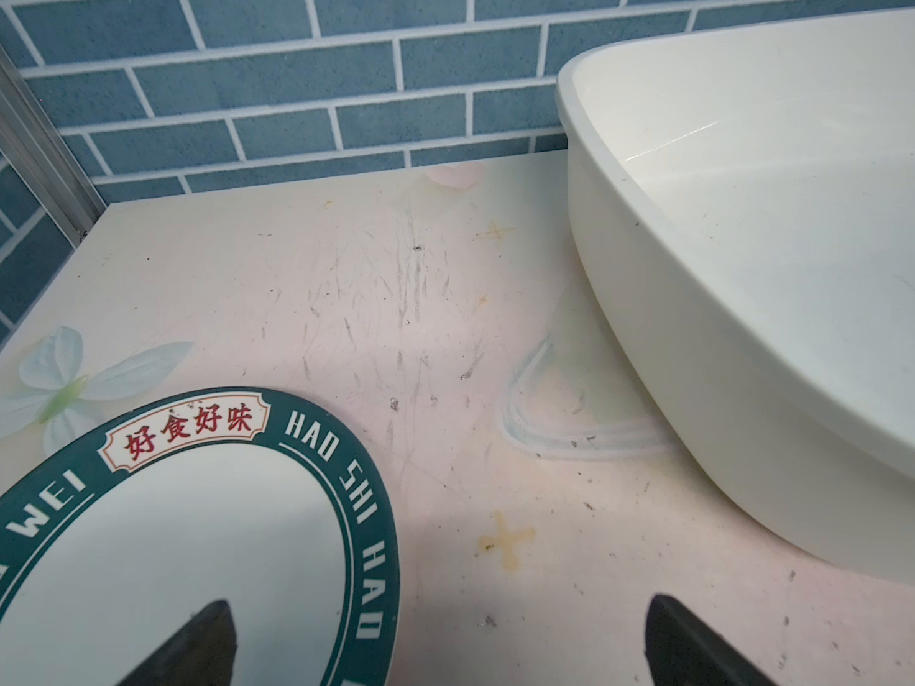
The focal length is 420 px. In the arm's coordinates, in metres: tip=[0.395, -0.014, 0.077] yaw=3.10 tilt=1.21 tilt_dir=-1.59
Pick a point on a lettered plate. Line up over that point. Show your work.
Lettered plate: pixel (180, 548)
Spot straight below the gripper: (442, 678)
Error right in the image ≈ -0.109 m
Error up in the image ≈ 0.045 m
Image right, in the arm's axes = (cos(yaw), sin(yaw)) = (cos(3.10), sin(3.10)) = (-0.999, 0.042)
Image up, in the arm's axes = (-sin(yaw), cos(yaw)) = (-0.042, -0.999)
Move = error right · image right + error up · image up = -0.109 · (-0.999, 0.042) + 0.045 · (-0.042, -0.999) = (0.107, -0.050) m
Goal = tip + move = (0.395, -0.014) + (0.107, -0.050) = (0.502, -0.064) m
Length of the move = √(0.107² + (-0.050)²) = 0.118 m
Lined up before moving (within 0.02 m)? 0.118 ≥ 0.02, so no
